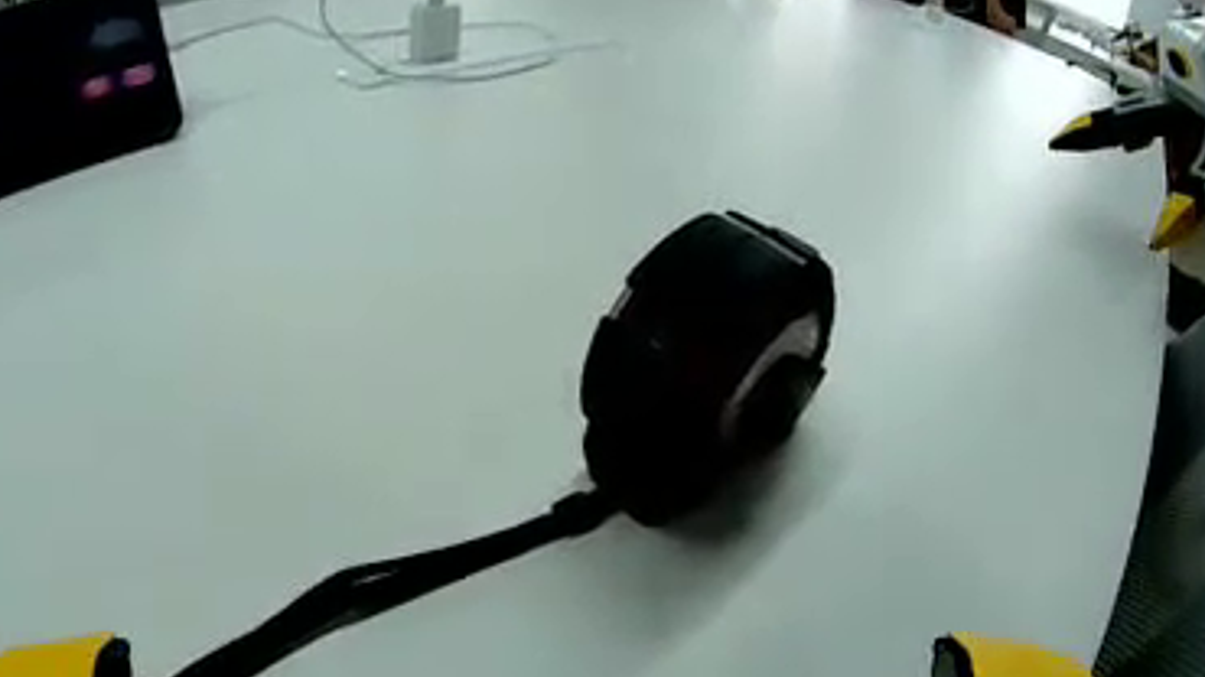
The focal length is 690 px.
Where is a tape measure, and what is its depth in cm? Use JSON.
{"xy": [708, 362], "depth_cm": 17.6}
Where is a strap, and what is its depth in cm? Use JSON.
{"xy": [346, 594], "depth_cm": 17.9}
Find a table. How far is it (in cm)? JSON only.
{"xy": [652, 60], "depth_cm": 66.5}
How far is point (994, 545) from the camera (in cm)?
21.1
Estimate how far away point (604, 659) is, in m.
0.176
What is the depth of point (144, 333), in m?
0.268
